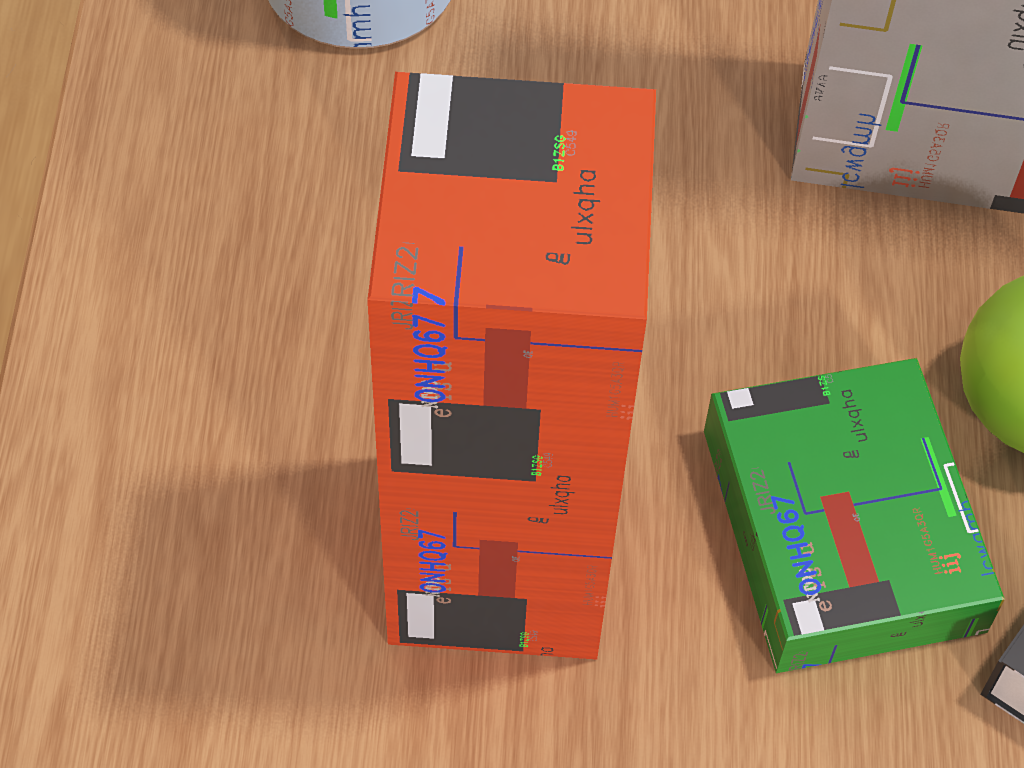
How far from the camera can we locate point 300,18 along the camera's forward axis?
2.593ft

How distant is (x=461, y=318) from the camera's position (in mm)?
511

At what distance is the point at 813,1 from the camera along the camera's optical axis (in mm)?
818

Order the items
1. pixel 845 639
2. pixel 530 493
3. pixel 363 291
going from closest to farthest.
pixel 530 493
pixel 845 639
pixel 363 291

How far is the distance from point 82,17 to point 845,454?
333 millimetres

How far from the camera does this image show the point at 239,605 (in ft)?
2.241

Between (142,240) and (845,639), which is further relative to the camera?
(142,240)

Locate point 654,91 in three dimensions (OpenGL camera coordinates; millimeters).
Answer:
(36, 74, -541)

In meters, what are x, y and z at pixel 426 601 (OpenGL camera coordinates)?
(-0.026, -0.065, -0.647)

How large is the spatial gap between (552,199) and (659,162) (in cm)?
26.1

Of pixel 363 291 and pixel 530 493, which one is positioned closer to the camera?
pixel 530 493

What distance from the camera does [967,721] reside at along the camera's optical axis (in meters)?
0.669

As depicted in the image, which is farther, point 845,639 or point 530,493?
point 845,639

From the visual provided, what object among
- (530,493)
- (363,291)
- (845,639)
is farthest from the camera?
(363,291)

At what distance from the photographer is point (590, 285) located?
0.510m

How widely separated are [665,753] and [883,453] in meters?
0.119

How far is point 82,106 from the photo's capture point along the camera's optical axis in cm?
78.4

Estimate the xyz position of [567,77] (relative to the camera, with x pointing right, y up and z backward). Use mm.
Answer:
(21, 113, -796)

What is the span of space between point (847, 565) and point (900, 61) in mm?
170

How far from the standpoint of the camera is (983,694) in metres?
0.672

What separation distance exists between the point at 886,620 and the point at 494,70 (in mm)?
264

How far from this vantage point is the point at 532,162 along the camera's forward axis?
20.78 inches

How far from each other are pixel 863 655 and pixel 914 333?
0.125 meters
